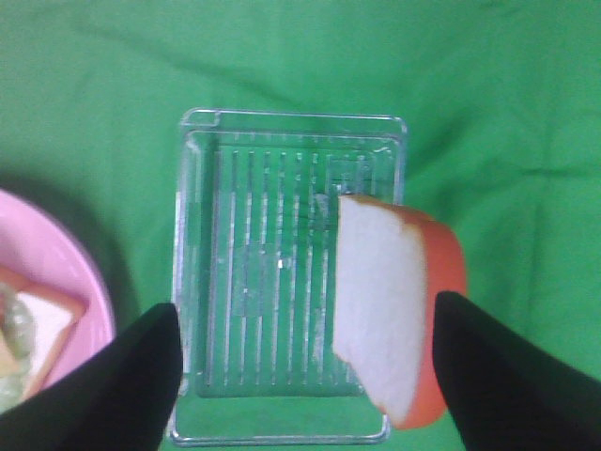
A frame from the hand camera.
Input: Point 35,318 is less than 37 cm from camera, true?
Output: yes
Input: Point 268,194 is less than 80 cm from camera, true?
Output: yes
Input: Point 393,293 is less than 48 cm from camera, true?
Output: yes
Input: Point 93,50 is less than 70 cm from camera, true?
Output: yes
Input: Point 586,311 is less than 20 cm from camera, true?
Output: no
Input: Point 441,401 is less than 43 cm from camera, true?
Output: yes
